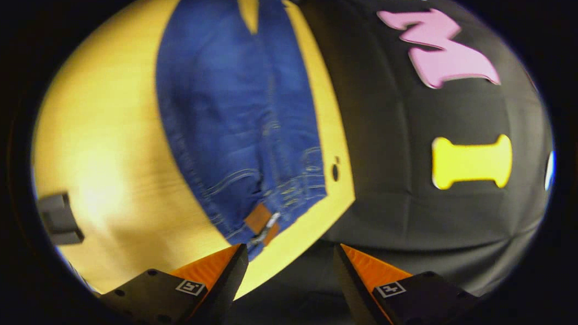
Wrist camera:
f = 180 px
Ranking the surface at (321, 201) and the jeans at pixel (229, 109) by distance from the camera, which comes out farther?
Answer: The surface at (321, 201).
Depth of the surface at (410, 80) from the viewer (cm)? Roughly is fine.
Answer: Approximately 37 cm.
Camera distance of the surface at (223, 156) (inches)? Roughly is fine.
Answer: Approximately 8 in.
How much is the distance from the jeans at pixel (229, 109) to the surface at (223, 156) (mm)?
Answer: Approximately 79 mm.
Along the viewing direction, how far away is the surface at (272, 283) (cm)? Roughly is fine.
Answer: Approximately 56 cm.
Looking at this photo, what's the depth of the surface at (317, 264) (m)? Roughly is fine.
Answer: Approximately 0.64 m.
